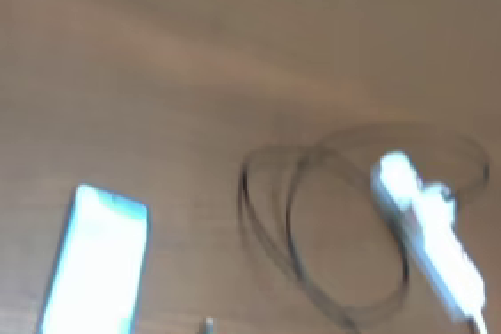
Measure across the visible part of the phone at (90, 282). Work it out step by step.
Real size: about 7.5 cm
Edges: (54, 273), (137, 294)
Size in the image = sqrt((137 - 54)^2 + (294 - 273)^2) = 86 px
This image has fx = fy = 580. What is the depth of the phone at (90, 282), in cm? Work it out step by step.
Depth = focal length * real size / size in the image = 580 * 7.5 / 86 = 50.6 cm
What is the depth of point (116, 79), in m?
0.635
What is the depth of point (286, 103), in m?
0.749
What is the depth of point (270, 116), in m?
0.725
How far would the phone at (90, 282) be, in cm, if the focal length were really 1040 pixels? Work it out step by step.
Depth = focal length * real size / size in the image = 1040 * 7.5 / 86 = 90.7 cm
